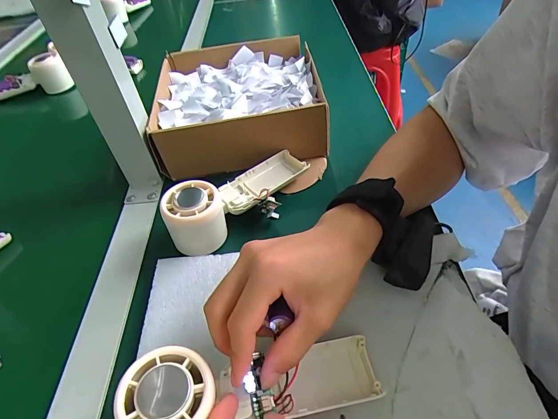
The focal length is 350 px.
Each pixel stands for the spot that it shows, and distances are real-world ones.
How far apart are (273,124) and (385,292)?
211mm

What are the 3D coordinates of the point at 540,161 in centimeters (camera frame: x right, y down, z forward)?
(25.3, -4.6, 34.4)

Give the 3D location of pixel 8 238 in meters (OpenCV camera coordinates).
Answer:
(-0.296, 0.031, 0.389)

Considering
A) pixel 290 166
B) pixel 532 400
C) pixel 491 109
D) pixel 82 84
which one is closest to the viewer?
pixel 532 400

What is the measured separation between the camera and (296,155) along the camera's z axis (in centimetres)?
42.9

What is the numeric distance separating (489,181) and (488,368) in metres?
0.190

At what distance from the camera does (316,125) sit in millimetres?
401

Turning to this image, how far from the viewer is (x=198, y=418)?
19.9 centimetres

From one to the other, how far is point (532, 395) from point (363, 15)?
4.090 feet

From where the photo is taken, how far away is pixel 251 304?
21.4cm

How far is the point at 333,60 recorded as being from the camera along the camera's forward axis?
2.786 ft

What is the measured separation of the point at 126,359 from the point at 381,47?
1313 millimetres

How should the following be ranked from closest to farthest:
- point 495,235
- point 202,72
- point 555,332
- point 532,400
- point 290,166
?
point 532,400 < point 555,332 < point 290,166 < point 202,72 < point 495,235

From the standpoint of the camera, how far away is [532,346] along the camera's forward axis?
0.280 meters

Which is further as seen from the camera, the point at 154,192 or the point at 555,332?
the point at 154,192

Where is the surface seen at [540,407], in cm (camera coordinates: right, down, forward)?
(16.9, 12.8, 23.0)

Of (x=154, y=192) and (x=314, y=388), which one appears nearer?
(x=314, y=388)

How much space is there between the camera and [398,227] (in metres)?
0.294

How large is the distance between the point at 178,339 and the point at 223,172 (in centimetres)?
21.0

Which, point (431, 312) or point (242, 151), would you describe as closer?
point (431, 312)

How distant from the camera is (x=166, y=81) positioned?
497 mm

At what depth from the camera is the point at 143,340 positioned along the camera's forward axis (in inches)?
11.36

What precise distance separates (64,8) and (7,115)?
0.460 metres
